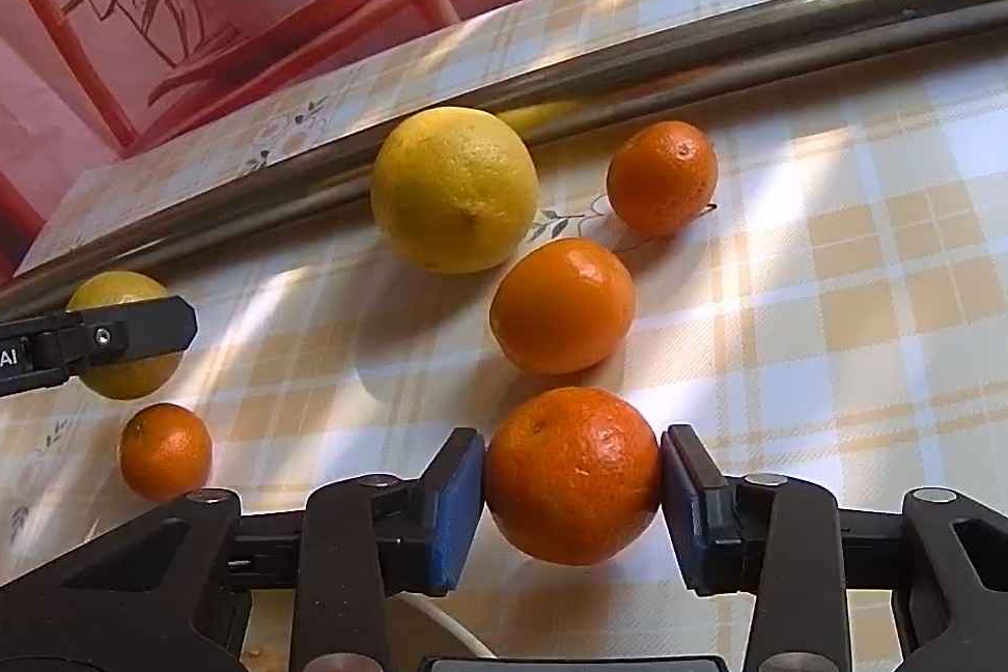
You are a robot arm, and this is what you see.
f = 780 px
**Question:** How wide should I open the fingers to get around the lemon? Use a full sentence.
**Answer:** The physical width of the lemon comes out to 5.5 cm.

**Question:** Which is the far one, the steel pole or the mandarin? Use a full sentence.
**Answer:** Of the pair the steel pole and the mandarin, the one farther out is the steel pole.

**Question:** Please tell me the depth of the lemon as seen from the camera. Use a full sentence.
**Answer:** Along the camera's viewing axis, the lemon is 23.3 cm out.

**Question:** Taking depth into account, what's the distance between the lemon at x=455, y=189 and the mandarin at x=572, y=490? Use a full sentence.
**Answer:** The actual distance between the lemon and the mandarin is close to 12.8 cm.

